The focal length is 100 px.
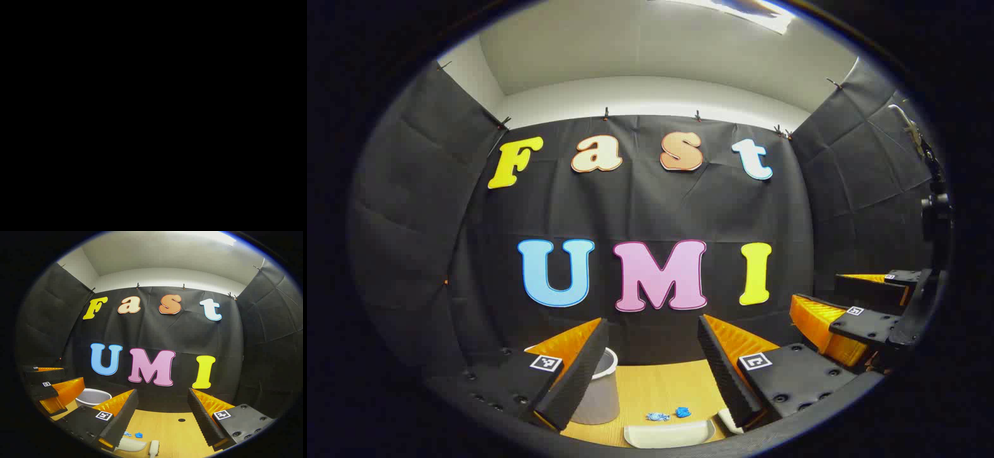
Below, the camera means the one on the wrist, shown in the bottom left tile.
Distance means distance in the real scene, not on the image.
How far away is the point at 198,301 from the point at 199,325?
1.111ft

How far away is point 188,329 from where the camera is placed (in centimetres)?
77.2

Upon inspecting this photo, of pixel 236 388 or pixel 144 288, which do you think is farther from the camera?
pixel 144 288

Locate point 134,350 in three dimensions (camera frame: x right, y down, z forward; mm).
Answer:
(-139, 57, 786)

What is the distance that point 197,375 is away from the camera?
674 mm

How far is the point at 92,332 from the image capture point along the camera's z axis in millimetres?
912

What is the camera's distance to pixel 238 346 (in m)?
0.647

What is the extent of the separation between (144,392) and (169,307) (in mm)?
854

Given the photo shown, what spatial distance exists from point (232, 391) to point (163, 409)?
625 mm

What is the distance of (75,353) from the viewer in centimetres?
88.6

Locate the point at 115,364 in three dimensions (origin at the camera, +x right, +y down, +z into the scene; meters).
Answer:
(-0.300, 0.184, 0.780)

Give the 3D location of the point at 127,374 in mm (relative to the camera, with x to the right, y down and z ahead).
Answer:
(-196, 265, 754)

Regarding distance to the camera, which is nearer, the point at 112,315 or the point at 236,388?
the point at 236,388

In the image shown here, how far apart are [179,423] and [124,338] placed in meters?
0.863

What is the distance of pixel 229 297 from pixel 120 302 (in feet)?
4.132

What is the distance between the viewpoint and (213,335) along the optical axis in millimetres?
730

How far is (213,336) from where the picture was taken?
0.727m

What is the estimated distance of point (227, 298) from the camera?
0.798 metres

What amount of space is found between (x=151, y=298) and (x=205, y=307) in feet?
1.758

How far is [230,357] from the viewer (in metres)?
0.647
